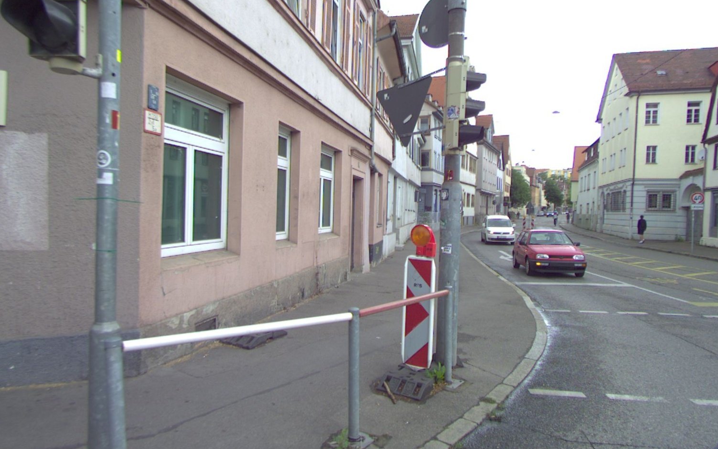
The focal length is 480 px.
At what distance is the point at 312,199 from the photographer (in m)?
8.78

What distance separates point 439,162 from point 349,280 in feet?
103

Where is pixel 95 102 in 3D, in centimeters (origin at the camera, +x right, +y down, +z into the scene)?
(-222, -98, 388)

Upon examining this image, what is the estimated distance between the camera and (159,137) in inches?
185

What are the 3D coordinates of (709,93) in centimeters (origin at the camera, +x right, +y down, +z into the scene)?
(2538, -916, 3568)

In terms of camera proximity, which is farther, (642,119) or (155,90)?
(642,119)

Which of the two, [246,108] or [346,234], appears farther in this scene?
[346,234]

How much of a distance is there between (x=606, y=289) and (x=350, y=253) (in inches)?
253

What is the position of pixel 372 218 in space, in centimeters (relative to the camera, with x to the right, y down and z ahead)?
(40, -19, 1548)

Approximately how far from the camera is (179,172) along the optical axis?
491 centimetres

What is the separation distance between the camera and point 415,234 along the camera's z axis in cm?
2955

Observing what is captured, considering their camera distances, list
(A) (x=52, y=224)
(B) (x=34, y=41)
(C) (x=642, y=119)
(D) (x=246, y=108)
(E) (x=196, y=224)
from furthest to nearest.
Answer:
(C) (x=642, y=119) → (D) (x=246, y=108) → (E) (x=196, y=224) → (A) (x=52, y=224) → (B) (x=34, y=41)

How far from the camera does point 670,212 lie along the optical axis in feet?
121

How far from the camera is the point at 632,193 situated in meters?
37.8

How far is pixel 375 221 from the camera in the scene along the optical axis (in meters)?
15.5

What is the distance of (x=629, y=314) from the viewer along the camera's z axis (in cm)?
847

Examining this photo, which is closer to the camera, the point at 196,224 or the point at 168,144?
the point at 168,144

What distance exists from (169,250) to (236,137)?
1.78m

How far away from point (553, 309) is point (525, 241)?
741cm

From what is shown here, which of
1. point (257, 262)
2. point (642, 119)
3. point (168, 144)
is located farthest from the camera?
point (642, 119)

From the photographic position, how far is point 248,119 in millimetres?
6071

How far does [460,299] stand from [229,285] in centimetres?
518

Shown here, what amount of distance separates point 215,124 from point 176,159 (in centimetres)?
112
